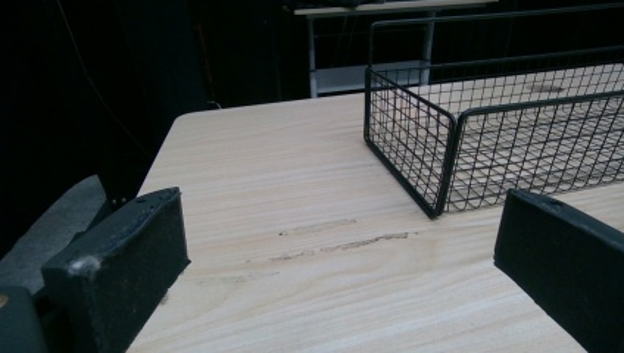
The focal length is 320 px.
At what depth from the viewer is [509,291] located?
0.174 m

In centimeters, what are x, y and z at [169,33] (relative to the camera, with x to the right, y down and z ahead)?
(-59.3, -59.9, 132.3)

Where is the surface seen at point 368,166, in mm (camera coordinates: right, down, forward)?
(54, -9, 306)

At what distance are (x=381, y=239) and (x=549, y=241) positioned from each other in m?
0.152

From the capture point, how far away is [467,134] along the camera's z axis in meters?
0.353

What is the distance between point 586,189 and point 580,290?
0.251 m

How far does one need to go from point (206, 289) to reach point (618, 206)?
0.293 m

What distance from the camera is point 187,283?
195 millimetres

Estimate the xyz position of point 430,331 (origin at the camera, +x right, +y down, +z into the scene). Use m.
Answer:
(0.059, 0.077, 0.157)

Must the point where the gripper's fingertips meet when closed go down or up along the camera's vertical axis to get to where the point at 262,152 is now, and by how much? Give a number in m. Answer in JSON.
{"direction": "up", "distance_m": 0.034}

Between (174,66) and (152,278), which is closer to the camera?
(152,278)

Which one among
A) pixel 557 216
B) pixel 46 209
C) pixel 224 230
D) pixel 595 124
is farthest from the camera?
pixel 46 209

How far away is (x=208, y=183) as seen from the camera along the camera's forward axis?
0.301m

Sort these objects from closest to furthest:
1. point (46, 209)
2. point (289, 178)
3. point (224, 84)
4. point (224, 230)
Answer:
point (224, 230)
point (289, 178)
point (46, 209)
point (224, 84)

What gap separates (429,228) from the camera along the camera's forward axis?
0.733ft

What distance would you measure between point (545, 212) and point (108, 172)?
5.080 ft

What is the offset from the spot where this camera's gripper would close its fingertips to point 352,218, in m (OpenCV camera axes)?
(0.020, 0.024, 0.126)

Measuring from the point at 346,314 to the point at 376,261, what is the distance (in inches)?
1.70

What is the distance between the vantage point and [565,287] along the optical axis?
65 mm

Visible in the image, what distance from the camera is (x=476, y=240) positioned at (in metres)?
0.210

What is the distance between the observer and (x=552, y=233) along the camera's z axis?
6.8 cm

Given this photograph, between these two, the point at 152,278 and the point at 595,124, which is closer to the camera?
the point at 152,278

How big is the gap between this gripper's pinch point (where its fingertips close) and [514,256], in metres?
0.055

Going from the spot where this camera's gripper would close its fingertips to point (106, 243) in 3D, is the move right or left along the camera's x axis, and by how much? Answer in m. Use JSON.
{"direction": "left", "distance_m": 0.047}

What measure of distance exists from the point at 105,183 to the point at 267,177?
1.333 meters

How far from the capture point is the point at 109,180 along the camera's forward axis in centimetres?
134.0
